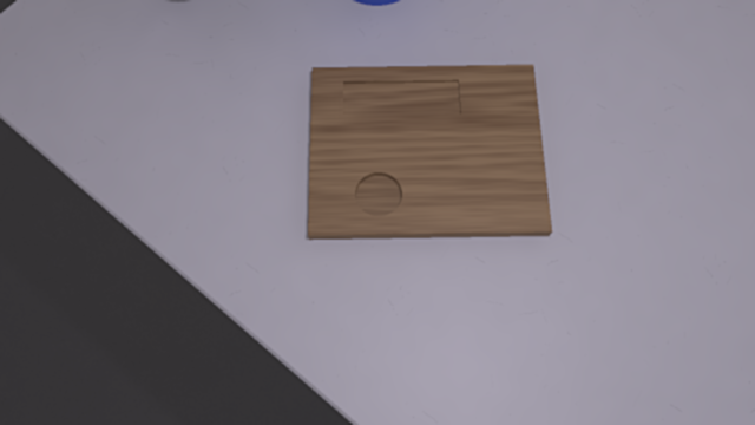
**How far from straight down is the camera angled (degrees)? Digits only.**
20

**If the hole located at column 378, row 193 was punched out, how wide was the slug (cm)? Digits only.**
3

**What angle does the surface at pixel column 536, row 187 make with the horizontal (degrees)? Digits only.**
0

